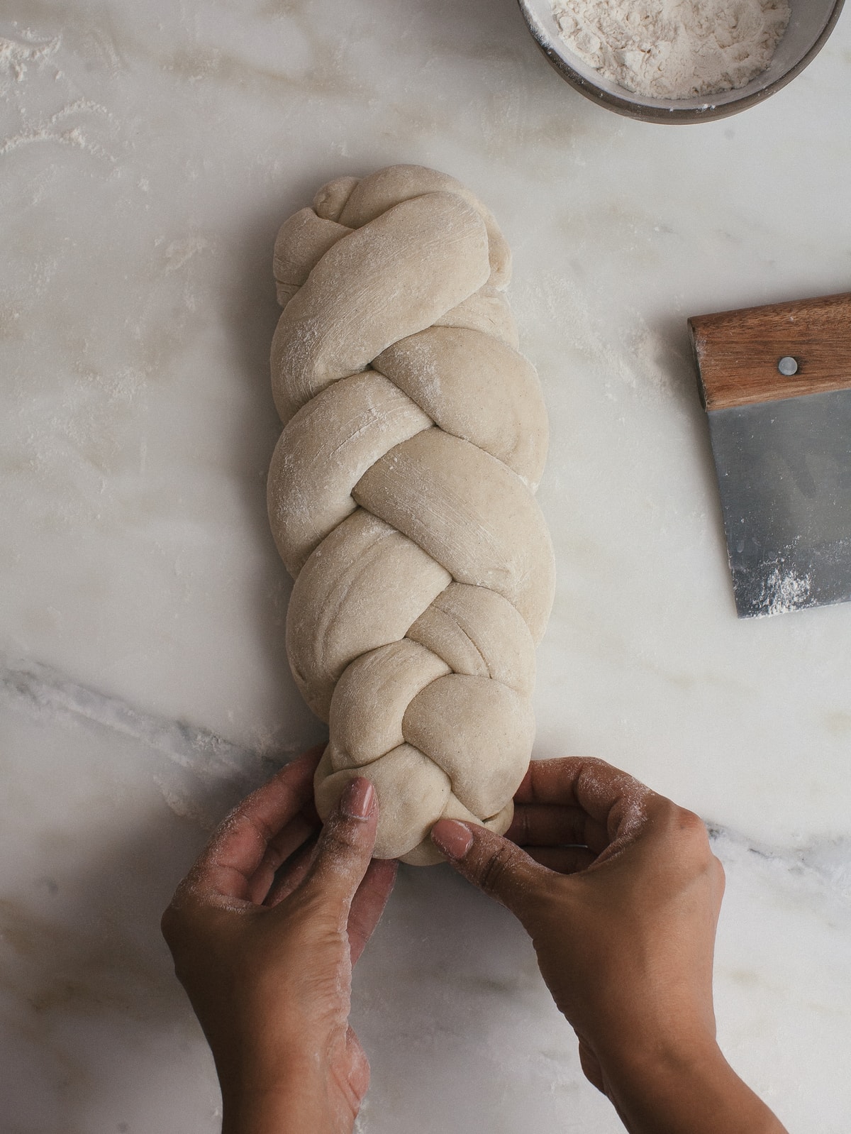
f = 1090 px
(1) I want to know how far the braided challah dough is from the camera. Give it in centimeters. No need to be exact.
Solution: 40
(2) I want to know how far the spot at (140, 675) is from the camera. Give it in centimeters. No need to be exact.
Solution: 47
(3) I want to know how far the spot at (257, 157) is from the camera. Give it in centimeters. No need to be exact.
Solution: 49
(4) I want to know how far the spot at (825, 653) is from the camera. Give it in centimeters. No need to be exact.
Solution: 47
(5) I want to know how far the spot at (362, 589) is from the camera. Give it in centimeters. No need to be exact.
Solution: 40
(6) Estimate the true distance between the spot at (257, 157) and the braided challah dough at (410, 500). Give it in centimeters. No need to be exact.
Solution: 19
